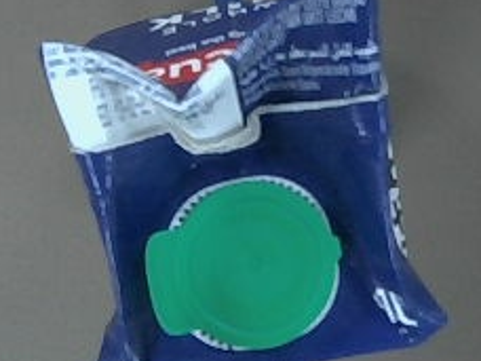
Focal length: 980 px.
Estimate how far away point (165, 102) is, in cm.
17.1
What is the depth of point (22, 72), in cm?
37.3
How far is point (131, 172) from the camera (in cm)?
17.9
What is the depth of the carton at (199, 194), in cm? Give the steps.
Physical span ≈ 5.5 cm
Opposite edges: (95, 213), (394, 160)
Apparent span = √((394 − 95)² + (213 − 160)²) = 304 px
Depth = focal length × physical span ÷ apparent span = 980 × 5.5 ÷ 304 = 17.7 cm
